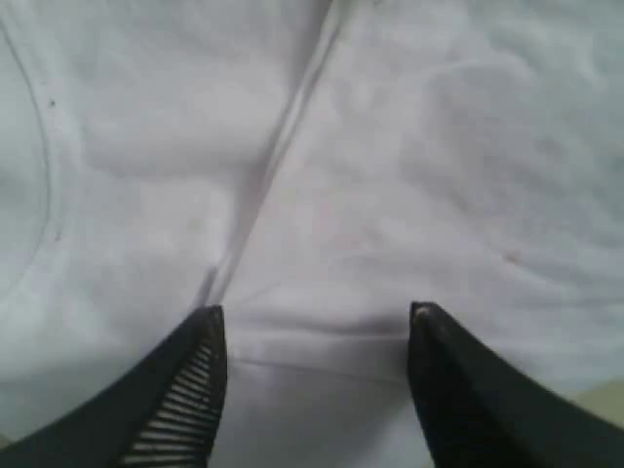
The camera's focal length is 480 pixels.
| the point at <216, 351> vs the point at <450, 46> nearer camera | the point at <216, 351> |
| distance camera to the point at <273, 403> | 6.3 in |
| the point at <76, 25> camera range | 5.8 in |
| distance camera to the point at <91, 196> | 6.1 in |
| depth reading for the point at <303, 426> | 6.4 in |
| dist the point at <91, 196> to the point at <450, 46> | 4.7 in |
